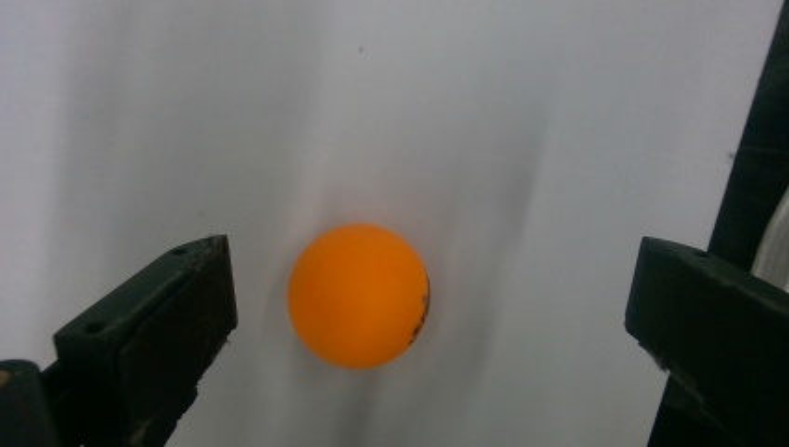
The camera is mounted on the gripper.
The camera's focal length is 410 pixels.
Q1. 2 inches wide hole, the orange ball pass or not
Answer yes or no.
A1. yes

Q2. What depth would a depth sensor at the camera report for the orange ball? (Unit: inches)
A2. 4 inches

